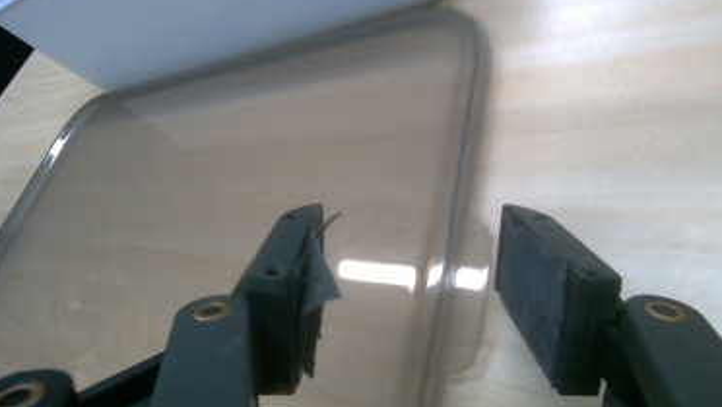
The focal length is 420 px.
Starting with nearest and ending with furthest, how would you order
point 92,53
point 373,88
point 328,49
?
point 373,88
point 328,49
point 92,53

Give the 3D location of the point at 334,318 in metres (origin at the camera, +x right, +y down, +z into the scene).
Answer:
(-0.009, 0.039, 0.143)

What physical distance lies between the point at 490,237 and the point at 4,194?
36.7cm

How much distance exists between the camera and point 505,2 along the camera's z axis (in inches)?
6.91

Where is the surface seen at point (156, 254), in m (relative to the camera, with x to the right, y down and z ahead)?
(-0.098, 0.025, 0.204)

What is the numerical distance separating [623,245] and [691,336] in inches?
2.48

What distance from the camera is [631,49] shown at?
138 millimetres

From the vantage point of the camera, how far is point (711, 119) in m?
0.117

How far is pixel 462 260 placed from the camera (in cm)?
13.2

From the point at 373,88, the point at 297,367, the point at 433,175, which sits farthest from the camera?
the point at 373,88

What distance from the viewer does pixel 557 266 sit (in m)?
0.069

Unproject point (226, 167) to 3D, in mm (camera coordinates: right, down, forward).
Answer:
(-67, -18, 211)

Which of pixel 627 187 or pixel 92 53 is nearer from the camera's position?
pixel 627 187

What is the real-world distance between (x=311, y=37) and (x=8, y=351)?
0.229m

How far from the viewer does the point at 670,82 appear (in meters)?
0.127

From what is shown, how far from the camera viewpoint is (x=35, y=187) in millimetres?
304

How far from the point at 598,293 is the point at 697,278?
0.196 feet

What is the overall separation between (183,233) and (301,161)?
68 mm

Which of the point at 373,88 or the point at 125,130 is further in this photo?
the point at 125,130

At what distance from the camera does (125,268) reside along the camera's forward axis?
211 millimetres

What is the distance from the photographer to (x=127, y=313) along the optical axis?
19.4 centimetres

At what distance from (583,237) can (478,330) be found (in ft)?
0.131
